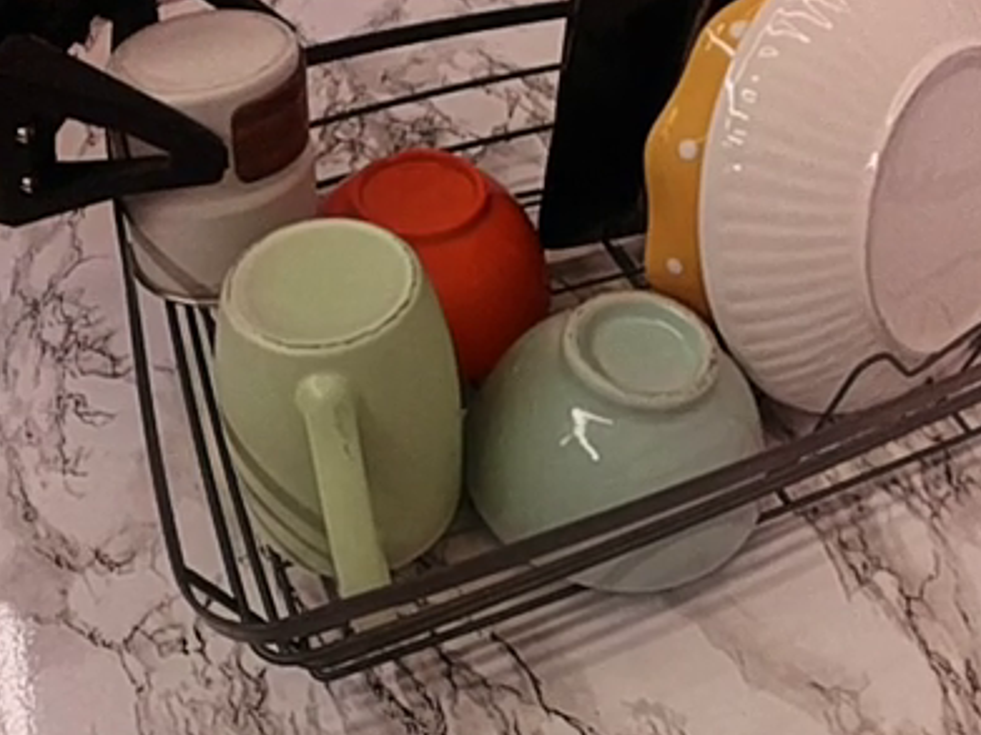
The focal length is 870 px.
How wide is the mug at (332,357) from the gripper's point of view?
Approximately 2.8 in.
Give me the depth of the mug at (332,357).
Approximately 8.8 in.
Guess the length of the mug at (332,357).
Approximately 4.3 in.
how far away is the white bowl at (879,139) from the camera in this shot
Approximately 9.6 in.
